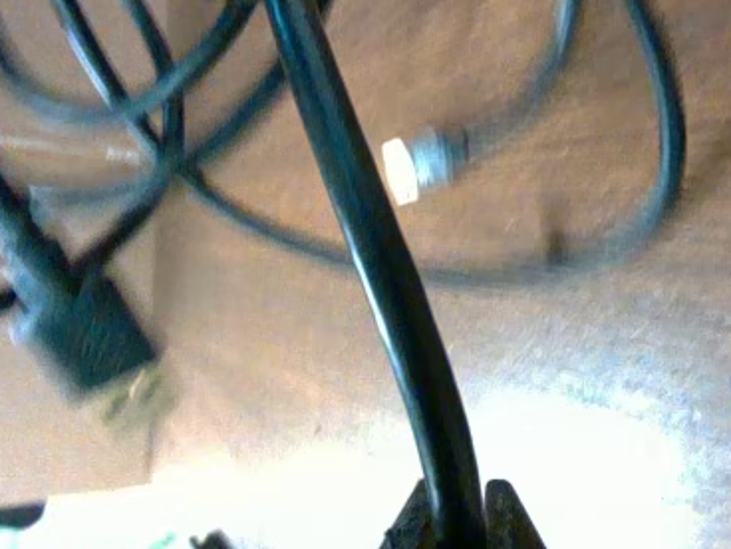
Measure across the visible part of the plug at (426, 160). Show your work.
Actual size ≈ 2.1 cm
Opposite edges: (420, 136), (433, 188)
Apparent size = √((433 − 420)² + (188 − 136)²) = 54 px
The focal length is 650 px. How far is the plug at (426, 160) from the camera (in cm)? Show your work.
Depth = focal length × actual size ÷ apparent size = 650 × 2.1 ÷ 54 = 25.3 cm
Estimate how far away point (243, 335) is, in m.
0.444
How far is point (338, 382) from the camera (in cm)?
30.7
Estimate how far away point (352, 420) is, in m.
0.293
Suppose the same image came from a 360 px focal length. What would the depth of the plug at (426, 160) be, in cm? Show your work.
Depth = focal length × actual size ÷ apparent size = 360 × 2.1 ÷ 54 = 14.0 cm
